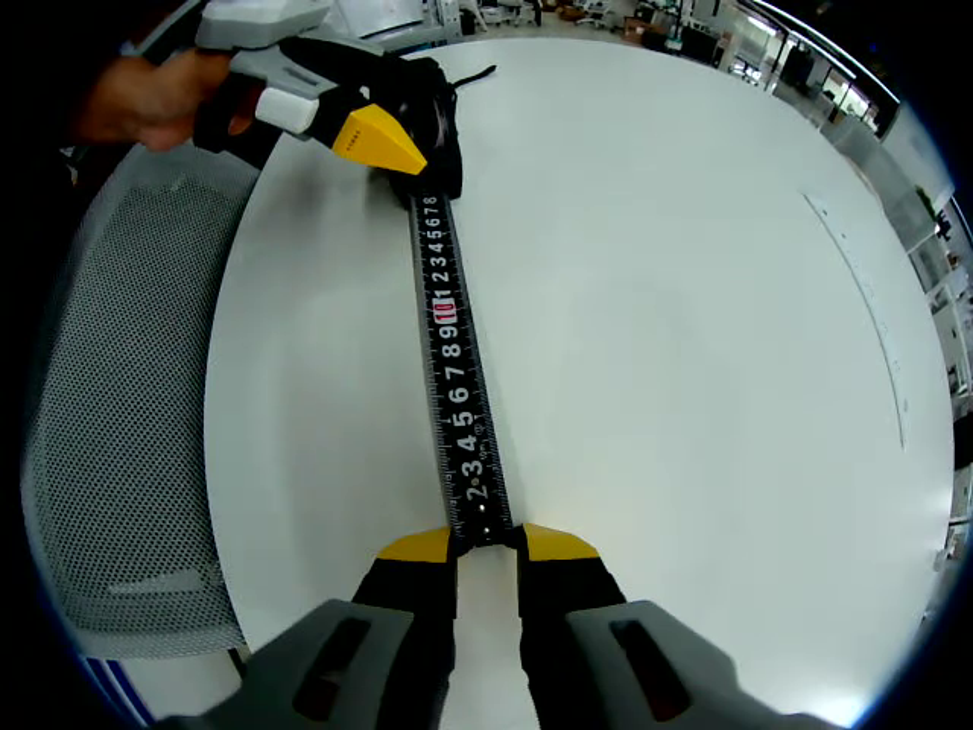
The distance between the lens and the tape measure located at column 472, row 472 is 0.120 m.
Measured across, the tape measure located at column 472, row 472 comes to 0.023 m.
